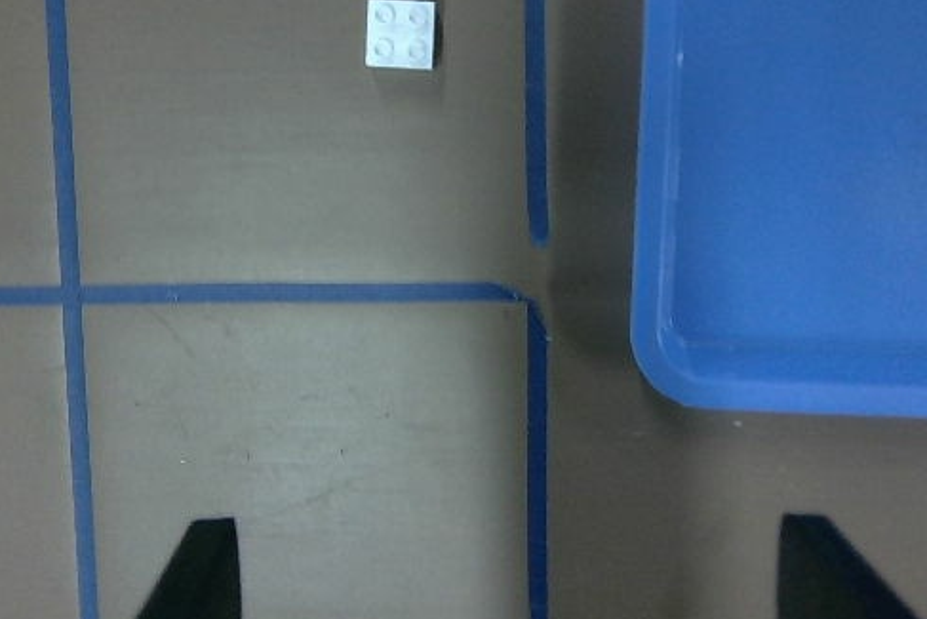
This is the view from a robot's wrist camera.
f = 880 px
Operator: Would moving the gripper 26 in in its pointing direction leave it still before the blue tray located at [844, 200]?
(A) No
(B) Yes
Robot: (A)
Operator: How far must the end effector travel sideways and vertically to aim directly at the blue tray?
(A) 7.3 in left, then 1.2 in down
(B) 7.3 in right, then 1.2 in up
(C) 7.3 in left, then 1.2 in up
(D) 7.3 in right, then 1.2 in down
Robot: (B)
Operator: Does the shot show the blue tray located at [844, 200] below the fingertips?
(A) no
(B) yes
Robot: (A)
